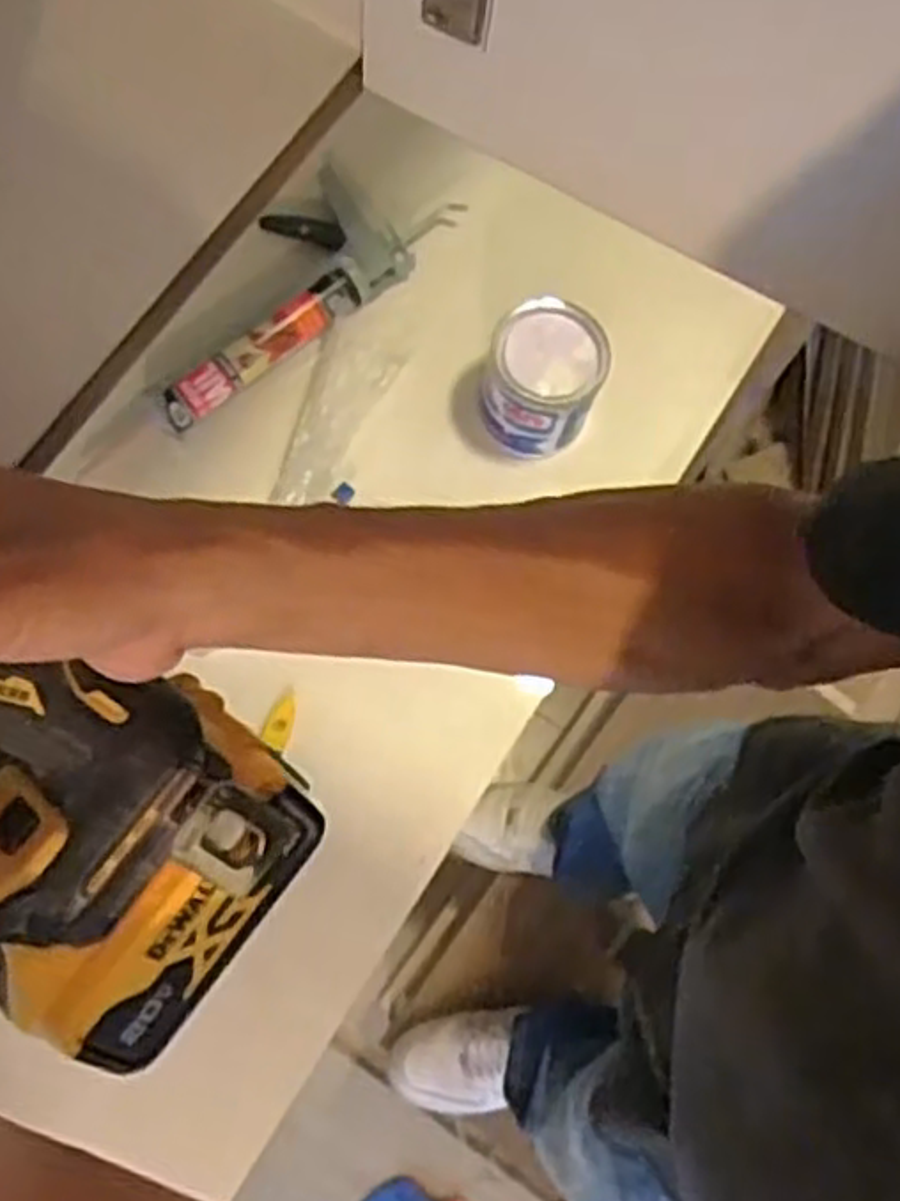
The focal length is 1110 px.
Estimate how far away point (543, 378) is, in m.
0.966
